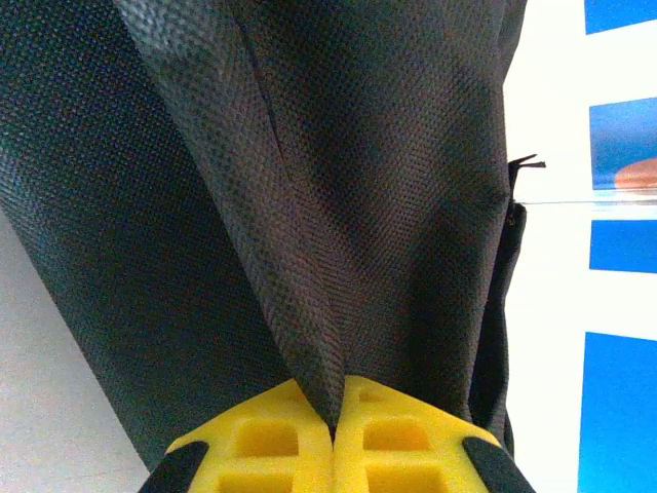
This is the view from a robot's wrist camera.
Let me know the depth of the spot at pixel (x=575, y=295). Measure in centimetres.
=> Looks like 71.8 centimetres.
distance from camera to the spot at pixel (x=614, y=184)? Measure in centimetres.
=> Close to 68.7 centimetres.
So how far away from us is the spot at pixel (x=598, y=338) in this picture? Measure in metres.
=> I'd say 0.680 metres.
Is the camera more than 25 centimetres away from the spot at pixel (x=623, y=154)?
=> Yes
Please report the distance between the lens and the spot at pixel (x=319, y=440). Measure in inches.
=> Close to 2.5 inches.
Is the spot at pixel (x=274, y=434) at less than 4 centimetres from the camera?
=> No
